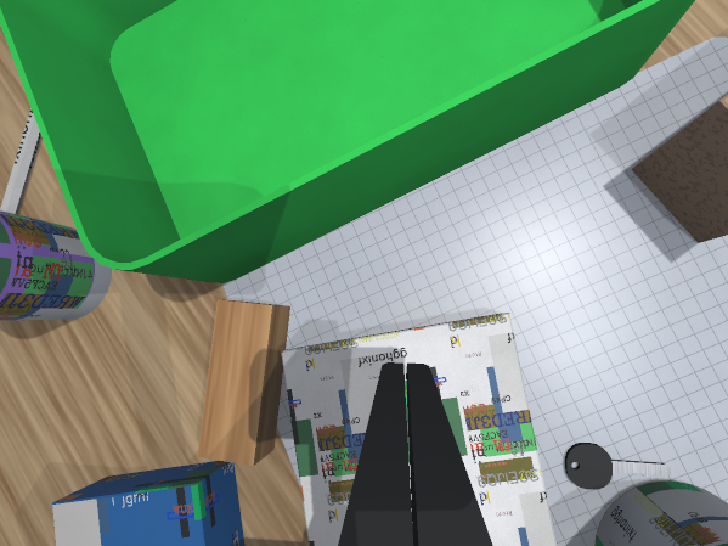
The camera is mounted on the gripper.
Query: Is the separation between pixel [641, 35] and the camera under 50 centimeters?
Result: Yes.
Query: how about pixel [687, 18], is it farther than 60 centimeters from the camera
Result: No.
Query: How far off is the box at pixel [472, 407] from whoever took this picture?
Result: About 23.0 centimeters.
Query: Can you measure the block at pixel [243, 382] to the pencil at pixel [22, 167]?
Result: About 20.8 centimeters.
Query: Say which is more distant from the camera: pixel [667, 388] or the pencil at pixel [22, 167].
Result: The pencil at pixel [22, 167].
